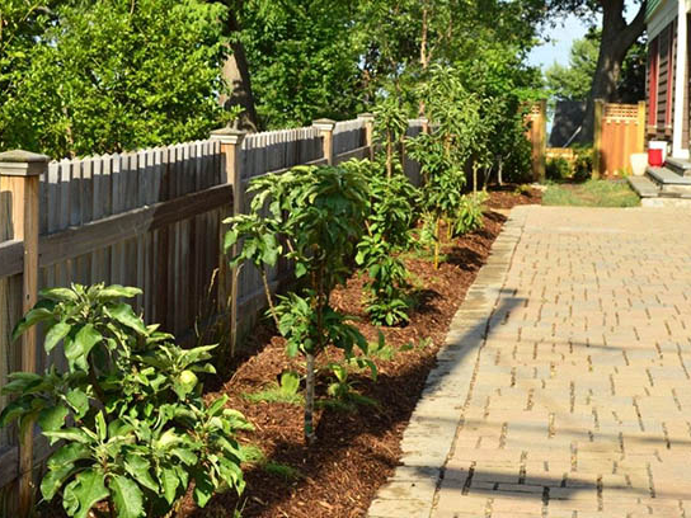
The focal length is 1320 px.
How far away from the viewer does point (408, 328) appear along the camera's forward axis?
33.3 ft

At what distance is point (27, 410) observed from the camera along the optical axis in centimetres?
420

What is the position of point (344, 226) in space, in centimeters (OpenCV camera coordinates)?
(0, -16, 646)

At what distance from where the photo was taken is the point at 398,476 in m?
6.47

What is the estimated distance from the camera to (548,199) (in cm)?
2360

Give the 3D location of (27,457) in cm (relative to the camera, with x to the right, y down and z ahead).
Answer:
(-126, 79, 524)

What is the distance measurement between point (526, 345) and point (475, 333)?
1.91ft

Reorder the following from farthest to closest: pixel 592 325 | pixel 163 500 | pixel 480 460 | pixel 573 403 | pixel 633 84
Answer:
pixel 633 84 > pixel 592 325 > pixel 573 403 > pixel 480 460 > pixel 163 500

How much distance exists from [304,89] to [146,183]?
105 feet

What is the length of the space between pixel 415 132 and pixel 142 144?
17.1 feet

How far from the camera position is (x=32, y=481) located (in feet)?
17.4

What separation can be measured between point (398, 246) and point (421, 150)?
108 inches

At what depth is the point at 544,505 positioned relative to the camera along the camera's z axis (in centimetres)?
599

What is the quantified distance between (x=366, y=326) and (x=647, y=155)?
20.0m

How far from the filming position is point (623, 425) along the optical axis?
7.46 metres

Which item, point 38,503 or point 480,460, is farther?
point 480,460

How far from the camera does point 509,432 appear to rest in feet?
23.9

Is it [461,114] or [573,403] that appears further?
[461,114]

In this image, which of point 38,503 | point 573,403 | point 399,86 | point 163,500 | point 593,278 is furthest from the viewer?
point 399,86

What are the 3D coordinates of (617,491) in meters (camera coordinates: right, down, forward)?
(1.29, 1.10, 6.23)

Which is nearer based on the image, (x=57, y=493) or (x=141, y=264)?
(x=57, y=493)

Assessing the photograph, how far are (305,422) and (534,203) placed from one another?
1701 cm

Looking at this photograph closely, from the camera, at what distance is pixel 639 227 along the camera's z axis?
18711mm
